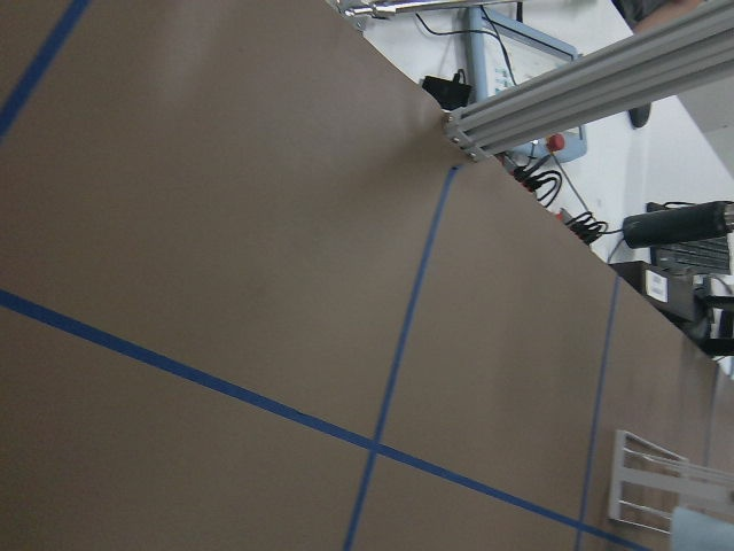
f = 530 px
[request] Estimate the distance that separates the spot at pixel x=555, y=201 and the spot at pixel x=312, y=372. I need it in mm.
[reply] The distance is about 653 millimeters.
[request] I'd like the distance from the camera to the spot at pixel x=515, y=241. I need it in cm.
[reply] The camera is 72.3 centimeters from the spot at pixel x=515, y=241.
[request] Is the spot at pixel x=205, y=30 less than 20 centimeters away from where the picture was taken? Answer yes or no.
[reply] no
